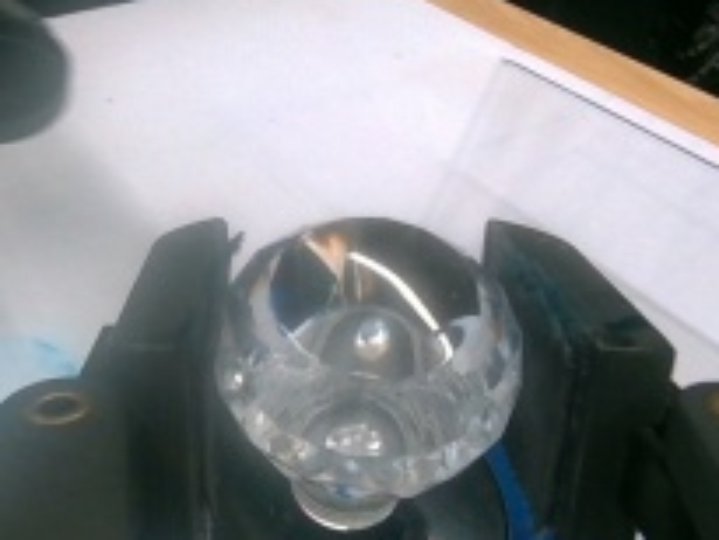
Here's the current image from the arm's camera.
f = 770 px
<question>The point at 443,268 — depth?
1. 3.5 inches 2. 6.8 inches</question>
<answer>1</answer>
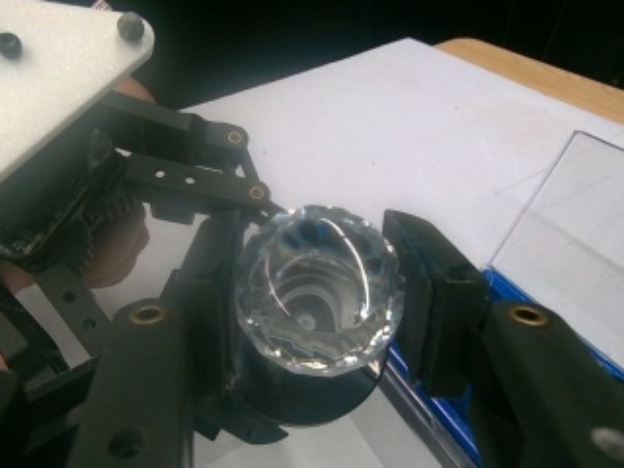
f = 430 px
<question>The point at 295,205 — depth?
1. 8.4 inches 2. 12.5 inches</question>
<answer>2</answer>
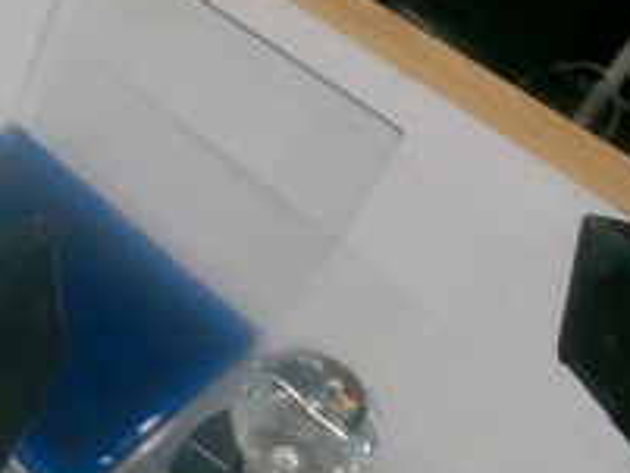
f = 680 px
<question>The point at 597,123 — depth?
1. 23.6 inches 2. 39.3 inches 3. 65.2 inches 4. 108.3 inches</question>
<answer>3</answer>
